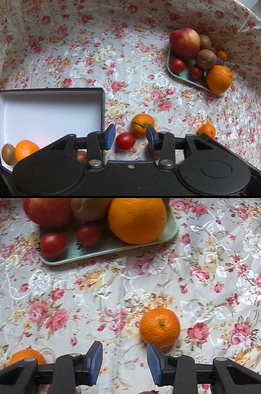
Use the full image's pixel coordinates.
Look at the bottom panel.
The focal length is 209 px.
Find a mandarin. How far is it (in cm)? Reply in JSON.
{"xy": [160, 331], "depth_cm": 18.7}
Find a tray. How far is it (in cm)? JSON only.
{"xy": [75, 257], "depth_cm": 24.1}
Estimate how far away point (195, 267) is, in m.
0.237
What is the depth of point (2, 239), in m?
0.278
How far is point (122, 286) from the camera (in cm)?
23.4
